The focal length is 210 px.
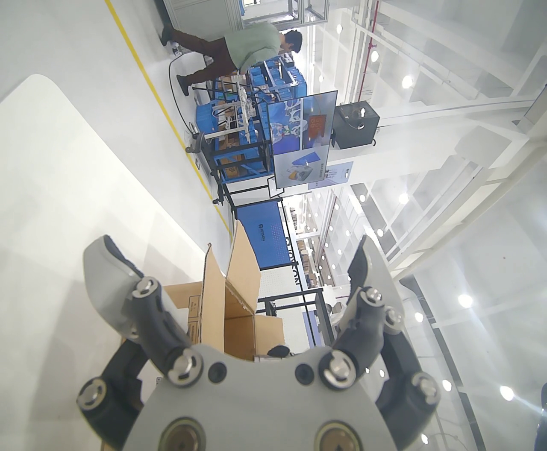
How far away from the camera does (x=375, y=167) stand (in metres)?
3.733

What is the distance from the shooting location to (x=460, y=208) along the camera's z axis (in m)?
3.581

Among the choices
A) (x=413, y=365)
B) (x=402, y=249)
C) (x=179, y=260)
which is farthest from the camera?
(x=402, y=249)

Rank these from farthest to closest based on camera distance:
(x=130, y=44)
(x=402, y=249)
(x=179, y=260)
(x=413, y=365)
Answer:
1. (x=402, y=249)
2. (x=130, y=44)
3. (x=179, y=260)
4. (x=413, y=365)

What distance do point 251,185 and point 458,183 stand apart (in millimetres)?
3894

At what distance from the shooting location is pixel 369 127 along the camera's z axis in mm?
3332

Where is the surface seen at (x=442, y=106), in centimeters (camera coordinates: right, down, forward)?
(325.9, -221.5, 342.8)

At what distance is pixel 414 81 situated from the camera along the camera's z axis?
12.445ft

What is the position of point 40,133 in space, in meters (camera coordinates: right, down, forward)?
(-0.249, -0.108, 0.209)

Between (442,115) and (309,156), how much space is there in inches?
107.42

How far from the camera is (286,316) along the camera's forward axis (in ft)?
10.431

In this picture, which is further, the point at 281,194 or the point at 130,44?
the point at 281,194

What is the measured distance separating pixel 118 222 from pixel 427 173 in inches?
210.78

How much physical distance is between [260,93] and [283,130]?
1628 millimetres

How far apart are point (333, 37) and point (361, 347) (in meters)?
6.410

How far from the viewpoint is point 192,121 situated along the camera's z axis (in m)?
2.806

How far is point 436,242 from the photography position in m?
4.312

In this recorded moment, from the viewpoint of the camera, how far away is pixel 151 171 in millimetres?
1628

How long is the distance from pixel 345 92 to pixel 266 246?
3.961 m

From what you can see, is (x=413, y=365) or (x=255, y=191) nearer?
(x=413, y=365)

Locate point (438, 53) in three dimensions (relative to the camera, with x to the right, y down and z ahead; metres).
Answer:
(3.223, -3.201, 3.346)

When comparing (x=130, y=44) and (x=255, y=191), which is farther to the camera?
(x=255, y=191)

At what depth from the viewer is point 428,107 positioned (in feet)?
11.462
